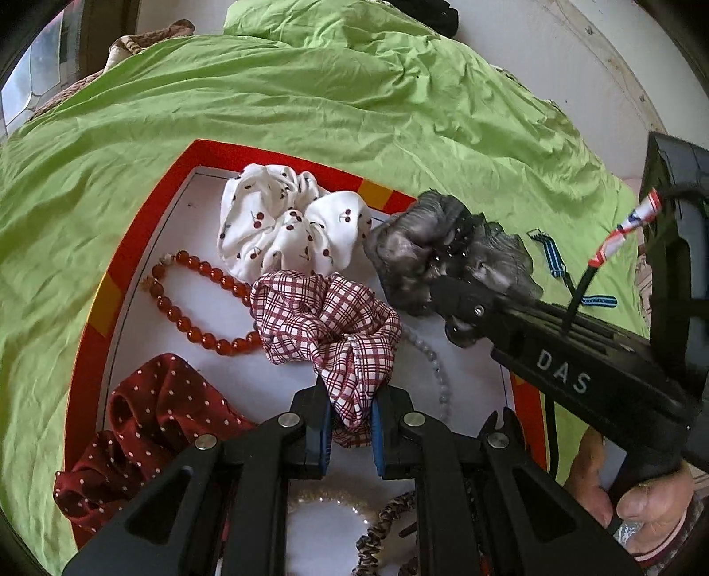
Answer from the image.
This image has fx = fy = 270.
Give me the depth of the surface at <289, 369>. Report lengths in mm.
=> 127 mm
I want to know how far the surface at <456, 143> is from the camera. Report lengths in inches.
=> 14.5 in
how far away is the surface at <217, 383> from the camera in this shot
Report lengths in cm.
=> 10.9 cm
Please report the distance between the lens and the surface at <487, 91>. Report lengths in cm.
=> 33.6 cm
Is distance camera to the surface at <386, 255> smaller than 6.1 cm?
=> no
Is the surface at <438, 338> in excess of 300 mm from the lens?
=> no
